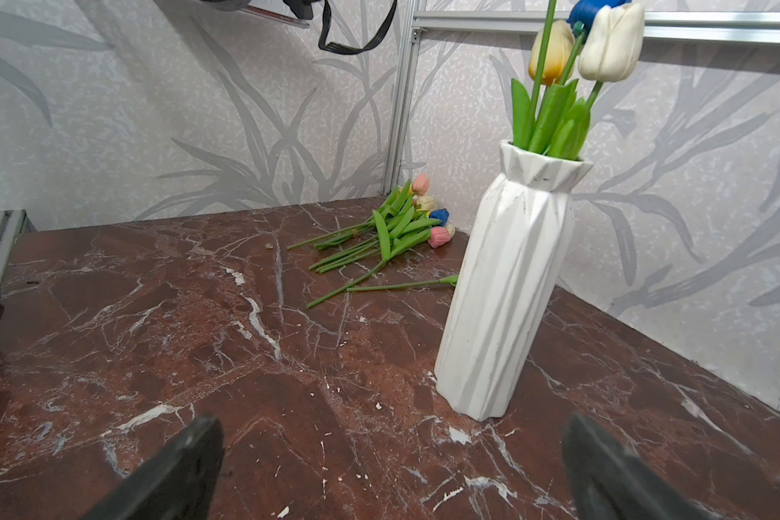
**From the camera's perspective, does the yellow tulip @ (551, 52) sit right or left of the hand?**
right

**which is closer to the gripper's fingertips, the white vase @ (505, 295) or the white tulip @ (611, 43)? give the object's name.**
white vase

**In the image, is the yellow tulip @ (551, 52) down or up with respect to the white vase @ (505, 295)?**
up

